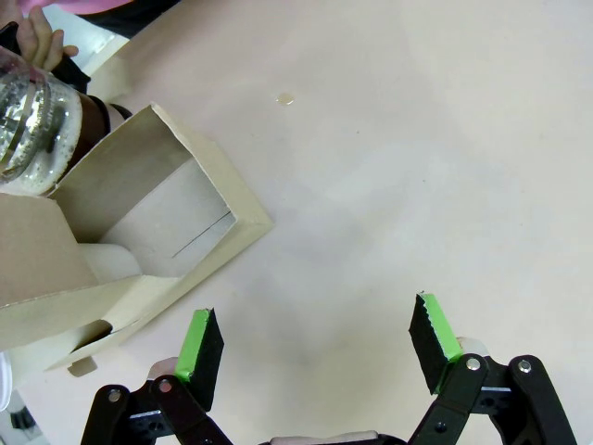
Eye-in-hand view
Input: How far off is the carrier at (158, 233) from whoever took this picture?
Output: The carrier at (158, 233) appears at a camera distance of 26.1 centimetres.
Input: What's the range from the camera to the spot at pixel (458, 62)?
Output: Along the camera's viewing axis, the spot at pixel (458, 62) is 23.1 centimetres out.
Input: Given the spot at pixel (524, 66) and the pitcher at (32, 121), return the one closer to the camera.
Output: Of the spot at pixel (524, 66) and the pitcher at (32, 121), the one in front from the camera's view is the pitcher at (32, 121).
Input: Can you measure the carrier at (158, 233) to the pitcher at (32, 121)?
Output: The Euclidean distance from the carrier at (158, 233) to the pitcher at (32, 121) measures 13.6 centimetres.
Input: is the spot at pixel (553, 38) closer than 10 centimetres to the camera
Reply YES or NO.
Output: NO
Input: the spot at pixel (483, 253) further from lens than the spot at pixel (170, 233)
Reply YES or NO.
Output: NO
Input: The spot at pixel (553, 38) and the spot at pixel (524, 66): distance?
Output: The 3D distance between the spot at pixel (553, 38) and the spot at pixel (524, 66) comes to 6.4 centimetres.
